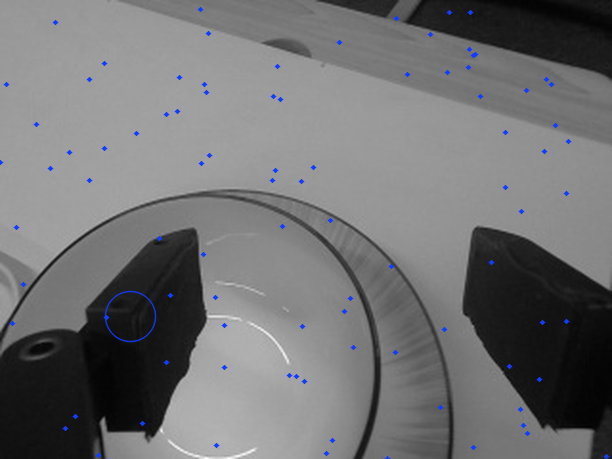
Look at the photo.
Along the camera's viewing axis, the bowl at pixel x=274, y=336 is 19 centimetres out.
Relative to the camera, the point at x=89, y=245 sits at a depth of 14 centimetres.
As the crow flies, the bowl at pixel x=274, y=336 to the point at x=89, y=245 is 9 centimetres.
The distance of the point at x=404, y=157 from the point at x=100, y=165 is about 19 centimetres.
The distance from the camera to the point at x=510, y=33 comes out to 131 centimetres.
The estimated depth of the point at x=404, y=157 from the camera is 25 centimetres.
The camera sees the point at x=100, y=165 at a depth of 25 centimetres.
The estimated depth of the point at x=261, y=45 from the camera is 31 centimetres.
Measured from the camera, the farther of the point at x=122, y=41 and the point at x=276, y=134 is the point at x=122, y=41.
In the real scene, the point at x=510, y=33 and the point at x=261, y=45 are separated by 130 centimetres, point to point.
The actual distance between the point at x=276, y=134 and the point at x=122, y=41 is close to 16 centimetres.
